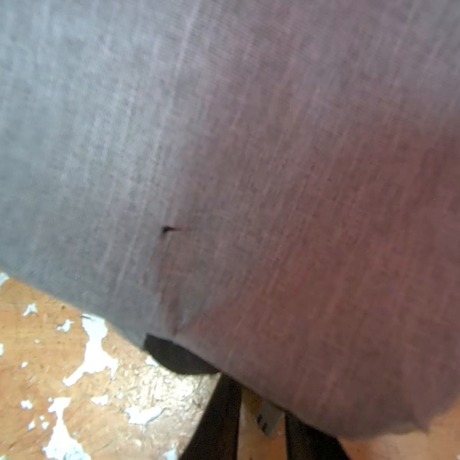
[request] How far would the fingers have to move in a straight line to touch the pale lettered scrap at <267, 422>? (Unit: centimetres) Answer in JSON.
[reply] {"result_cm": 1.7}
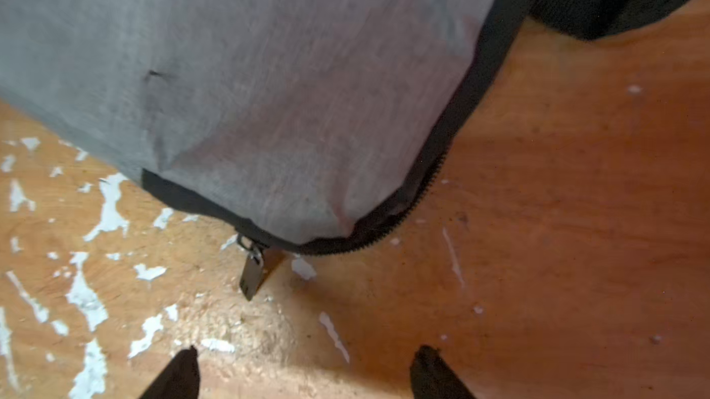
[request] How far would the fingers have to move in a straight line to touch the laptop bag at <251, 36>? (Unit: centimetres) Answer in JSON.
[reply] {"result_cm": 8.8}
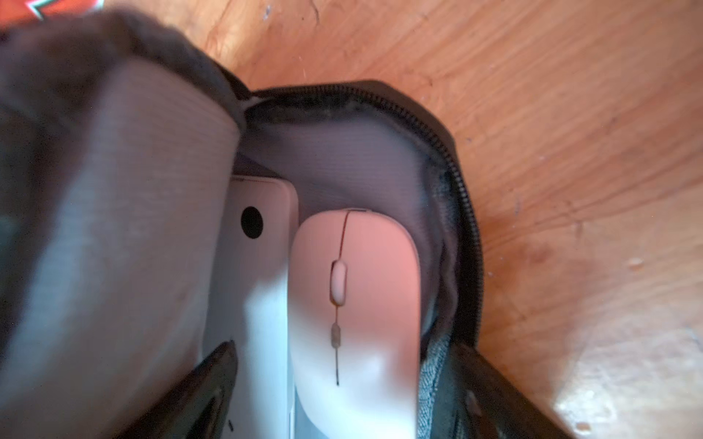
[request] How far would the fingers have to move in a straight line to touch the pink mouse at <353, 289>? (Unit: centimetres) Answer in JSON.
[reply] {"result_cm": 2.4}
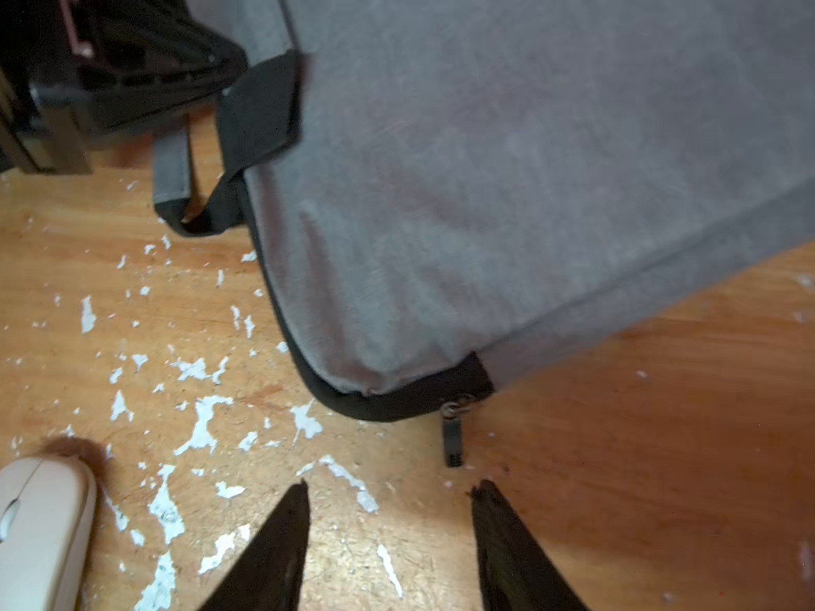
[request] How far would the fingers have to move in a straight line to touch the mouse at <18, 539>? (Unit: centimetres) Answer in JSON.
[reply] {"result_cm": 18.3}
